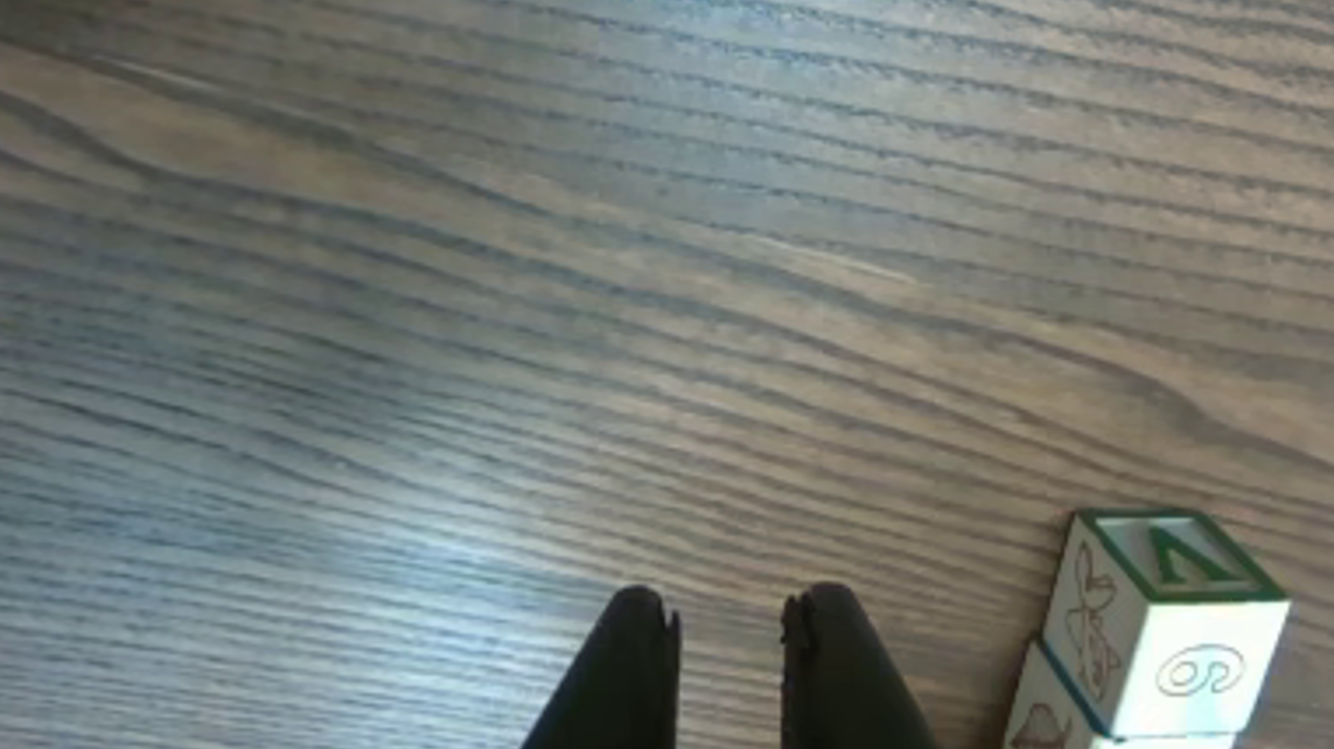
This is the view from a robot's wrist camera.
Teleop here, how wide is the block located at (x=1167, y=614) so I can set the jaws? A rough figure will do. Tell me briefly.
A grasp on the block located at (x=1167, y=614) requires a jaw opening of about 4 centimetres.

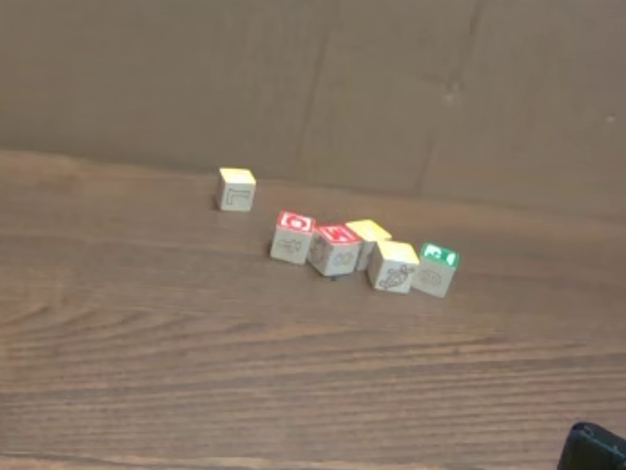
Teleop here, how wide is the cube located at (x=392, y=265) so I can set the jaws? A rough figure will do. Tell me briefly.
A grasp on the cube located at (x=392, y=265) requires a jaw opening of about 4 centimetres.

